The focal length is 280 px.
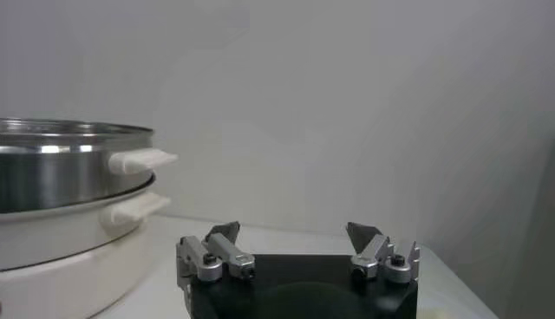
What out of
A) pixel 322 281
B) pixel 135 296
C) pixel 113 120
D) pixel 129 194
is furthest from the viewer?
pixel 113 120

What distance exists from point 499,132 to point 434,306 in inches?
14.70

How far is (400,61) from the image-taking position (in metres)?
0.57

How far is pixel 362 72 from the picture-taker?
58.5cm

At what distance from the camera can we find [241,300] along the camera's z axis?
0.417 feet

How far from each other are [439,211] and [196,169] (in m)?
0.55

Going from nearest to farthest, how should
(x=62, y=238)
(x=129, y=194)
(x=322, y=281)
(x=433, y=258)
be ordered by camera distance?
(x=322, y=281) → (x=62, y=238) → (x=129, y=194) → (x=433, y=258)

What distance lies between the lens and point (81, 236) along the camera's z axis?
1.015ft

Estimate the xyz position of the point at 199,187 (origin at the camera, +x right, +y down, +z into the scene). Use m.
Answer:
(-0.191, 0.064, 0.671)

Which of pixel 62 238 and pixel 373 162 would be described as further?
pixel 373 162

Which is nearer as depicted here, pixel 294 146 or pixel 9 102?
pixel 294 146

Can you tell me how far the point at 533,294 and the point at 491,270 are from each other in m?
0.07

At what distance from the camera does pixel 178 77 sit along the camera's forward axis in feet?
2.11

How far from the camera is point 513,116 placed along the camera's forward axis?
551mm

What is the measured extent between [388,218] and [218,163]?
400 mm

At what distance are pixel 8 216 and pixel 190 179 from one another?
0.41 metres

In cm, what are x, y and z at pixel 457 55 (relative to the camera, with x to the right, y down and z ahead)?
(34.7, -20.6, 55.3)

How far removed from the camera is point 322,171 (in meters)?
0.63

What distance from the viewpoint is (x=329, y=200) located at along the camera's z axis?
0.63 meters

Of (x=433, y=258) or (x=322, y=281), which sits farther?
(x=433, y=258)

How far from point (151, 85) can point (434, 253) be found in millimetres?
723

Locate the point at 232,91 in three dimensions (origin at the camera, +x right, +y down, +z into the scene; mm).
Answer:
(-106, -154, 630)

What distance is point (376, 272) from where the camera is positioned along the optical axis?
15.1cm
